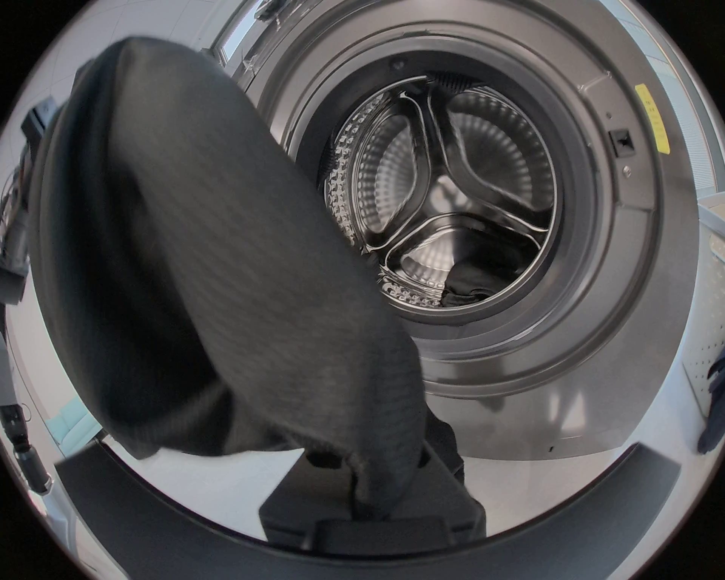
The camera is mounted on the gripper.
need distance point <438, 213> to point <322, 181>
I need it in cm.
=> 26.9 cm
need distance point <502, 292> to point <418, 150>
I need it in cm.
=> 33.9 cm
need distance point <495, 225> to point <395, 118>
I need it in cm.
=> 33.4 cm
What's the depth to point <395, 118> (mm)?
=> 364 mm
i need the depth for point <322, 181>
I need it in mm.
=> 257 mm
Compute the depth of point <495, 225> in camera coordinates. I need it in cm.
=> 35.1 cm
